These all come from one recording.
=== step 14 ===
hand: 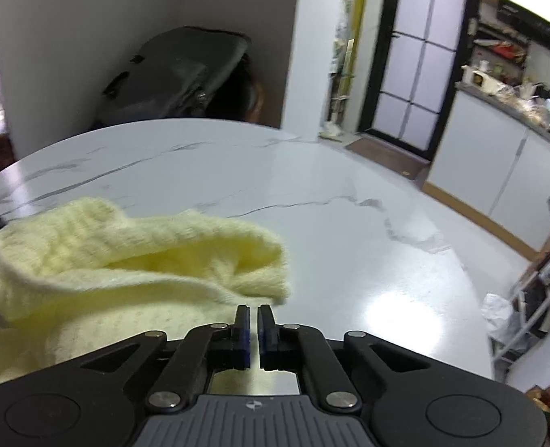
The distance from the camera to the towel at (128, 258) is 13.6 centimeters.
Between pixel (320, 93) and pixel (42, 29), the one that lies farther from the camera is pixel (320, 93).
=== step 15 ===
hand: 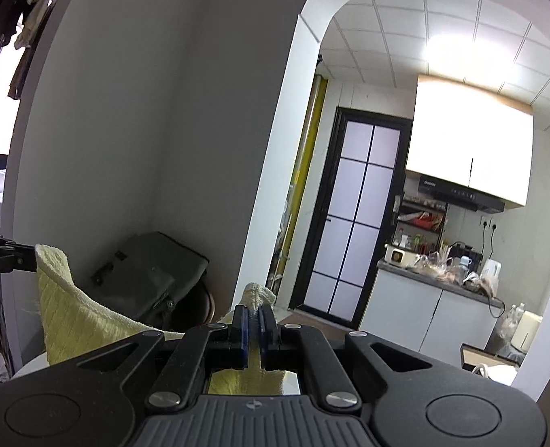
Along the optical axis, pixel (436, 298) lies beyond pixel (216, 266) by 72.7 centimeters.
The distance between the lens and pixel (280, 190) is 117.3 centimeters.
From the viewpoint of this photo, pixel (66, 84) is 70.6 centimeters away.
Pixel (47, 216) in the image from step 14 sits 12.8 centimeters from the camera.
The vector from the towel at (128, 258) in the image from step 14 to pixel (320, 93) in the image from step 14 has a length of 94.9 centimeters.
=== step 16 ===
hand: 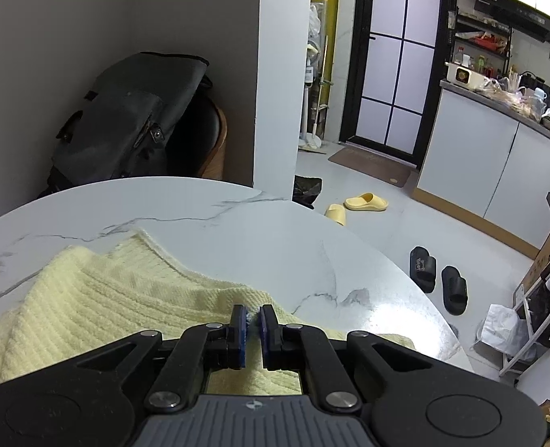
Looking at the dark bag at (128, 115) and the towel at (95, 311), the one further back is the dark bag.
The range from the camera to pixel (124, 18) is 68.0 centimeters.
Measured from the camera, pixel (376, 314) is 21.3 centimeters away.
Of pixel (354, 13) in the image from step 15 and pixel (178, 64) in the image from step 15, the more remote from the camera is pixel (354, 13) in the image from step 15.
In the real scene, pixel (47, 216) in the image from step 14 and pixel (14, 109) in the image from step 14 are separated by 80.9 centimeters, point to point.
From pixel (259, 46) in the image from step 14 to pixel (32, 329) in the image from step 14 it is 84.5 centimeters.
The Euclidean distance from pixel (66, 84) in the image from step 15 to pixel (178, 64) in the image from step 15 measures 50.4 centimeters.
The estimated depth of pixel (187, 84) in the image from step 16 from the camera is 58.4 centimeters.
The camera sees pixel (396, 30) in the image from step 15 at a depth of 148.8 centimeters.
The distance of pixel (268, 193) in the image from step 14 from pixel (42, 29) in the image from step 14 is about 82.5 centimeters.
